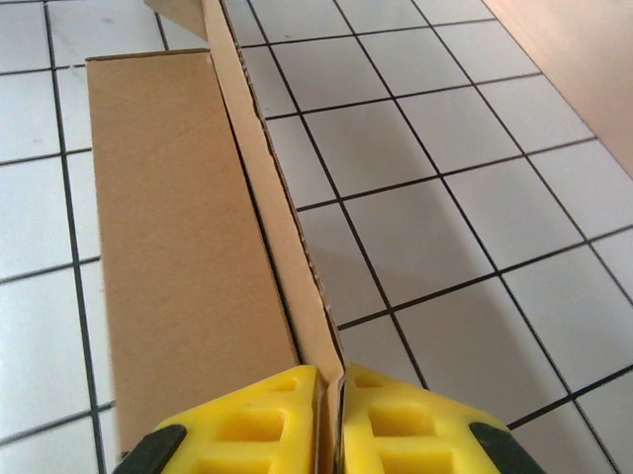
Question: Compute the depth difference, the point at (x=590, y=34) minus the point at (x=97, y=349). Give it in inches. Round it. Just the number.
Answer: 6

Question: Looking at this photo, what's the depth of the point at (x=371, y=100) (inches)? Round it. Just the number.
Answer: 15

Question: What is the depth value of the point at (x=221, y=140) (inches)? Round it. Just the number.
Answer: 6

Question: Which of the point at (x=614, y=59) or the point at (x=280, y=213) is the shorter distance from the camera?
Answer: point at (x=280, y=213)

